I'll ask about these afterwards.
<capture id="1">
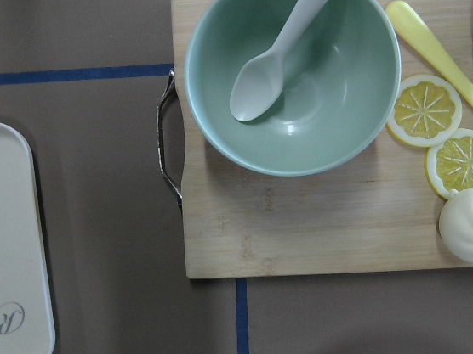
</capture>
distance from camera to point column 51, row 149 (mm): 349
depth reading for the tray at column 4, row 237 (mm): 351
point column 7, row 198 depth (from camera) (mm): 350
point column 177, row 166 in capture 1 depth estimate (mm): 339
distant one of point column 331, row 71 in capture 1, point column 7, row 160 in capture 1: point column 7, row 160 in capture 1
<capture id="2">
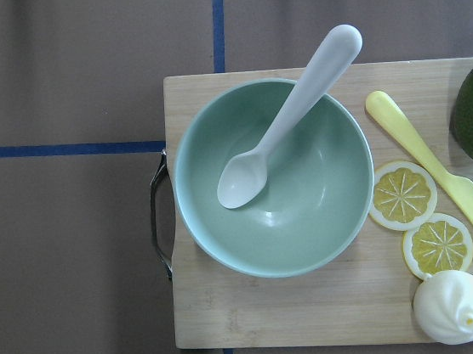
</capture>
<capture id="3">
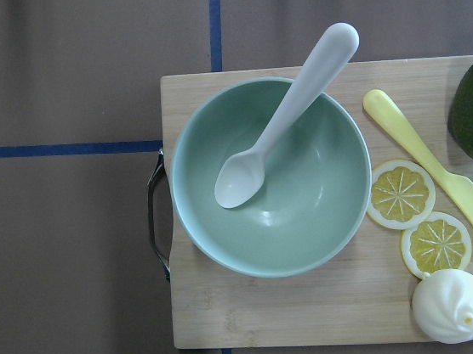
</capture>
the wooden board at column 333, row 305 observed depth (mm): 337
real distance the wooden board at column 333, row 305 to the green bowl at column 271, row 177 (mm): 123
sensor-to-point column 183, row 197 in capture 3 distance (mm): 283
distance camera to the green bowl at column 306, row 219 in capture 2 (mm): 303
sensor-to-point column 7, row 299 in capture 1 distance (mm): 351
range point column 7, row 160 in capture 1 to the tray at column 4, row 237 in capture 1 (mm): 68
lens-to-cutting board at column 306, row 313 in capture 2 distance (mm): 339
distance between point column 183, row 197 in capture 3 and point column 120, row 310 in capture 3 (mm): 152
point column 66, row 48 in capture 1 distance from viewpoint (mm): 345
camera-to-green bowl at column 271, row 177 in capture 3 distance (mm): 319
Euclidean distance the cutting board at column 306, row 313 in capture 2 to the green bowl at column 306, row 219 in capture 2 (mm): 92
